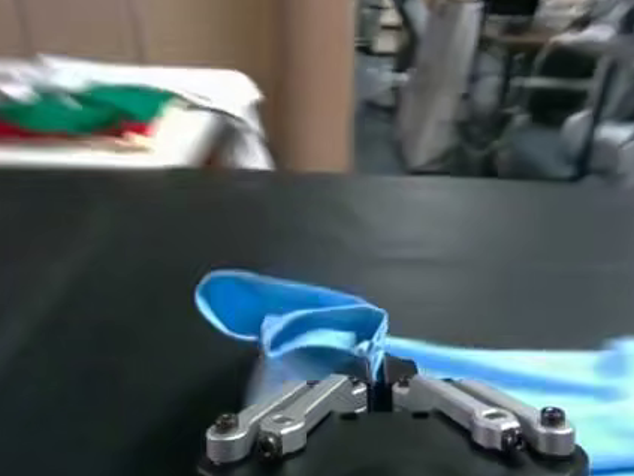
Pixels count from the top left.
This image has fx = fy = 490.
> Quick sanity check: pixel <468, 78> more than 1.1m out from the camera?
Yes.
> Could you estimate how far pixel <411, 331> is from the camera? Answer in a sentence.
The camera is separated from pixel <411, 331> by 0.36m.
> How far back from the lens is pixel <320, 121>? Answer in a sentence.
Along the camera's viewing axis, pixel <320, 121> is 1.65m out.
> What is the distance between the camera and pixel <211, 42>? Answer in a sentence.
Looking through the camera, pixel <211, 42> is about 1.69m away.
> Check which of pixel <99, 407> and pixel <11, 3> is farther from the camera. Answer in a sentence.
Of pixel <99, 407> and pixel <11, 3>, the one farther from the camera is pixel <11, 3>.
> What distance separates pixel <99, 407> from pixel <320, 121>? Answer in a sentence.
From pixel <99, 407> to pixel <320, 121> it is 1.44m.
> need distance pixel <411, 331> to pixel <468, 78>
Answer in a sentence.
The 3D distance between pixel <411, 331> and pixel <468, 78> comes to 2.12m.
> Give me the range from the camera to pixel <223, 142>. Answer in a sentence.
The camera sees pixel <223, 142> at a depth of 1.14m.
